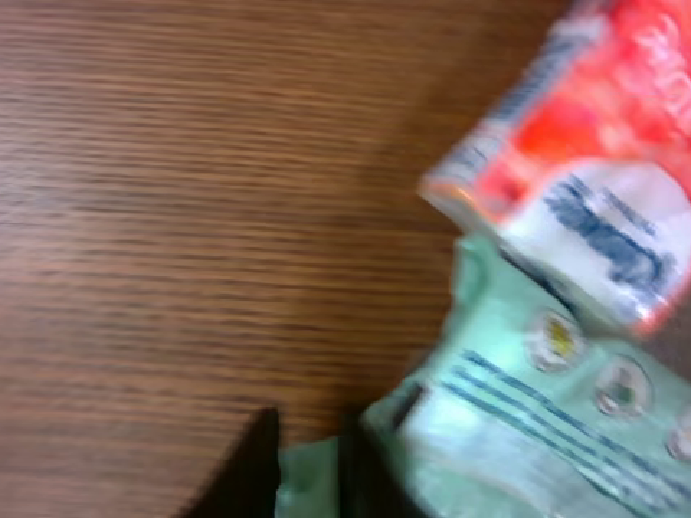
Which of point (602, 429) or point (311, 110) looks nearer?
point (602, 429)

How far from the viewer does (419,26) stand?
11.9 centimetres

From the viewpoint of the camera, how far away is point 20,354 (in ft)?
0.366

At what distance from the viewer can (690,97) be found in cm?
9.1

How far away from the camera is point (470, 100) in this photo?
12.1 cm

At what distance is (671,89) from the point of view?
0.091 meters

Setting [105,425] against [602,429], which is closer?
[602,429]

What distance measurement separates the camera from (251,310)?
0.117 meters

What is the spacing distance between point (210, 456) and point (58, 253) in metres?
0.065

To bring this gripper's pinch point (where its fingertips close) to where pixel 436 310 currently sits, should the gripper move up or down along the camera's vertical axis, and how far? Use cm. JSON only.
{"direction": "up", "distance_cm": 2.1}

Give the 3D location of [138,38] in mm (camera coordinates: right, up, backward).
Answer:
(-51, 55, -112)

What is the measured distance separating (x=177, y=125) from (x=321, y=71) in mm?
39

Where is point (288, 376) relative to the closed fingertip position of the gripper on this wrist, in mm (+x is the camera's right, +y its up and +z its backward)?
(-7, 5, -24)

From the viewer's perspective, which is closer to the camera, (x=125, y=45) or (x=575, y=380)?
(x=575, y=380)

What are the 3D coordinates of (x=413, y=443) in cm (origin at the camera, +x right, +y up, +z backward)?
(1.2, -3.4, -8.6)

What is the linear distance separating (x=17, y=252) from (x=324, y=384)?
84 millimetres

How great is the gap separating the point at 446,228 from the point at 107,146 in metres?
0.088

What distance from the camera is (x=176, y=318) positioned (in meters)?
0.115

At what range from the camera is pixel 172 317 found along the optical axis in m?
0.115

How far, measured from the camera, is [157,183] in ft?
0.372

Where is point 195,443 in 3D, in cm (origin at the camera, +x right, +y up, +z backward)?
(-3.9, -4.8, -11.7)

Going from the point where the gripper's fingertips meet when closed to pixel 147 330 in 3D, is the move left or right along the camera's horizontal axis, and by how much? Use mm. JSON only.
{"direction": "left", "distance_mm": 42}

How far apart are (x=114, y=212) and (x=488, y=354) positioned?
3.63 inches

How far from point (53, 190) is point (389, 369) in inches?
3.78

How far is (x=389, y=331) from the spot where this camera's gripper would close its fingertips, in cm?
3.6
